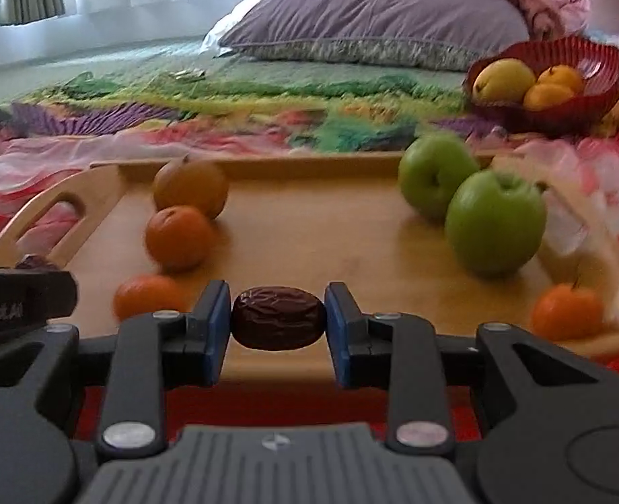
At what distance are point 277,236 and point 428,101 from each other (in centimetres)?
38.8

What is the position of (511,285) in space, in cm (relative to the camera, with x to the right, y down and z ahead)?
(11.2, 2.1, 26.5)

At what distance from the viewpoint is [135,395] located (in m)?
0.069

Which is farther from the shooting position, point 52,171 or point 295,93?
point 295,93

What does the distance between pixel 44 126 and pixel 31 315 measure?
552mm

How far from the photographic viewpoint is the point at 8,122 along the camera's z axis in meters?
0.545

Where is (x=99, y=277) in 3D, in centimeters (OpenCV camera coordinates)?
(-12.6, 1.9, 28.5)

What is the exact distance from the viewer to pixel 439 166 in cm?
30.9

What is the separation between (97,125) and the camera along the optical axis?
23.27 inches

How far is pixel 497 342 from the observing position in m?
0.087

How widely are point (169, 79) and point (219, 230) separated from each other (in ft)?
1.833

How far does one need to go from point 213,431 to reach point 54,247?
29.9cm

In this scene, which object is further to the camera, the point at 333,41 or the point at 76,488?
the point at 333,41

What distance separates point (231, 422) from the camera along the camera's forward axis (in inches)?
7.44

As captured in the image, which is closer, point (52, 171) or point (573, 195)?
point (573, 195)

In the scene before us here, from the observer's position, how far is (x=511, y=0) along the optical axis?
899 millimetres

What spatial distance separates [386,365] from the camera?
9.6 cm

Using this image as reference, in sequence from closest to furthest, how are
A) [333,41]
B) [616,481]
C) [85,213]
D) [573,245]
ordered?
[616,481]
[573,245]
[85,213]
[333,41]

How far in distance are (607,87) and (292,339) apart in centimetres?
54.1

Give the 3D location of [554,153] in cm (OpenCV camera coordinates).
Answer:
(22.3, -8.0, 41.0)

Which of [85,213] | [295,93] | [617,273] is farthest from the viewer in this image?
[295,93]

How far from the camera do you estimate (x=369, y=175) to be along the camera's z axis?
40.1cm

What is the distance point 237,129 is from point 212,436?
0.490 meters
